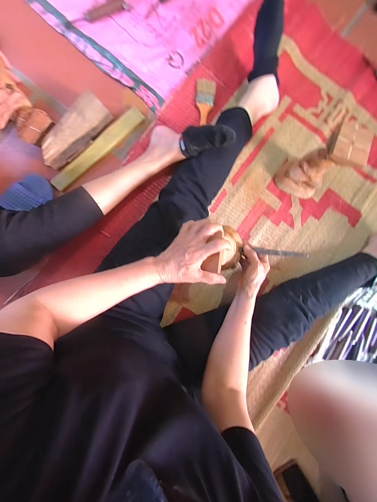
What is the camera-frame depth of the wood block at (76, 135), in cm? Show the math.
Edge pixels: (102, 103), (44, 162)
Real size parallel to the image plane ≈ 20.1 cm
Size in the image = √((102 − 44)² + (162 − 103)²) = 83 px
Focal length ≈ 200 px
Distance from the camera = focal length × real size / size in the image = 200 × 20.1 / 83 = 48.4 cm
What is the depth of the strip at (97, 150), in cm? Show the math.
Edge pixels: (56, 188), (139, 111)
Real size parallel to the image plane ≈ 29.0 cm
Size in the image = √((139 − 56)² + (188 − 111)²) = 113 px
Distance from the camera = focal length × real size / size in the image = 200 × 29.0 / 113 = 51.3 cm
